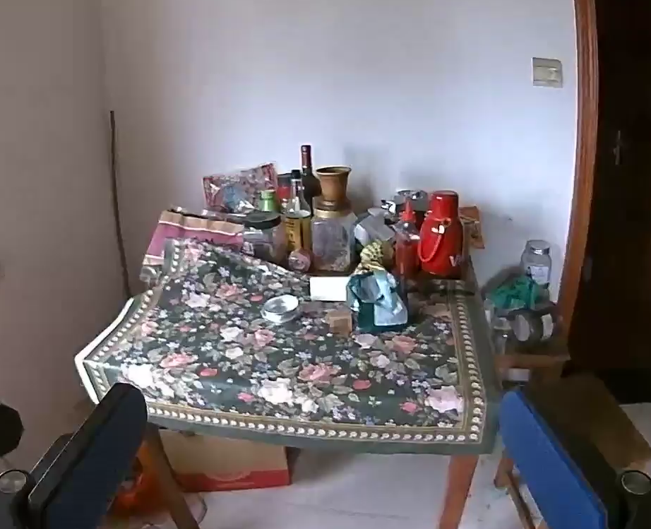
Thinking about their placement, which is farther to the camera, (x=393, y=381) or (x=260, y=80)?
(x=260, y=80)

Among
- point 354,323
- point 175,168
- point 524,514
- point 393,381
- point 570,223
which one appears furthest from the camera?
point 175,168

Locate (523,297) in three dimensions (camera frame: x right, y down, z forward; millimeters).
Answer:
(536, 88, 1090)

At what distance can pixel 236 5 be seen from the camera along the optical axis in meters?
1.09

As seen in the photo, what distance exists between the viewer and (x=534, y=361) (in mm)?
1081

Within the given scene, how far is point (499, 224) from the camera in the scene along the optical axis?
3.980 feet

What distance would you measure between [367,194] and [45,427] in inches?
46.92

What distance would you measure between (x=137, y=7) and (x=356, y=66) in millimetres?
749

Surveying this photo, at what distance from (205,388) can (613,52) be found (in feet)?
7.45

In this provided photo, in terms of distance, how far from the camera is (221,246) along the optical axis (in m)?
1.08

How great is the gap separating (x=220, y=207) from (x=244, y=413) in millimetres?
779

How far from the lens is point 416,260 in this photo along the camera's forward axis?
3.241 feet

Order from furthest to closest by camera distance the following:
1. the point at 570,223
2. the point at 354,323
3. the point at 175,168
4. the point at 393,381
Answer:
the point at 175,168 → the point at 570,223 → the point at 354,323 → the point at 393,381

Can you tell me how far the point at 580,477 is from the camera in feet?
0.23

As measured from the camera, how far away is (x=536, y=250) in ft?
3.77

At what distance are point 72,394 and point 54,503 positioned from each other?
1380mm

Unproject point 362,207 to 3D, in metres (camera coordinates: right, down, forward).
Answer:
(0.109, -0.169, 1.273)

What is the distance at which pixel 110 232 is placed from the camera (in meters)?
1.37

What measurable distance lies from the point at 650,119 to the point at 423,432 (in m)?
1.85

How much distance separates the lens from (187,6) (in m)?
1.11

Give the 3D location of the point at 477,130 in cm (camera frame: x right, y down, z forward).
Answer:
(42.3, -37.3, 111.9)

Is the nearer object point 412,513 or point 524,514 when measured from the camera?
point 524,514
